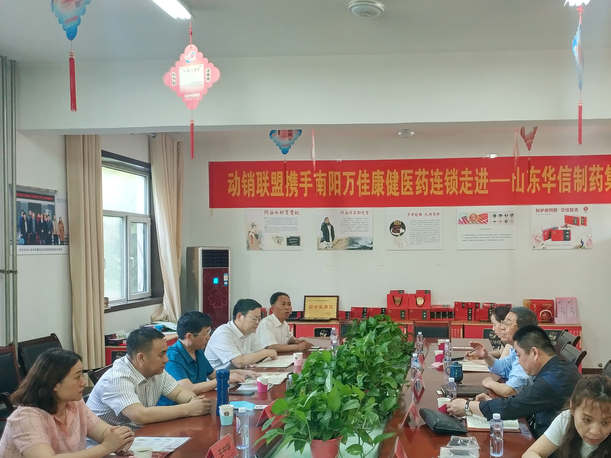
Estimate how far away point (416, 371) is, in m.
5.179
